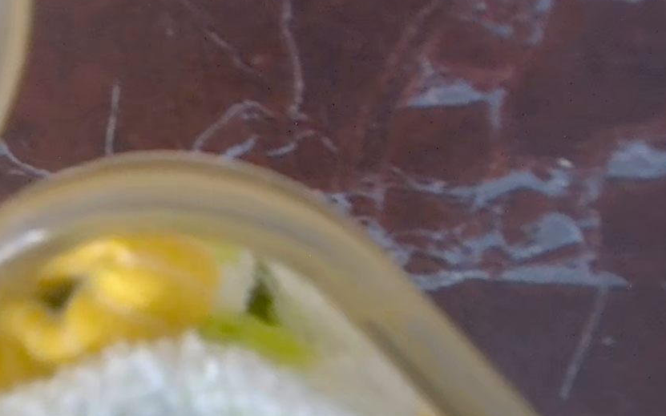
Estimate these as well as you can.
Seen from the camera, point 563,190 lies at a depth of 114 mm.
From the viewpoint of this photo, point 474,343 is 118 mm away.
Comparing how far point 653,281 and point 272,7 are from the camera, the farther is point 653,281.
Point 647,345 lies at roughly 124 mm from the camera.
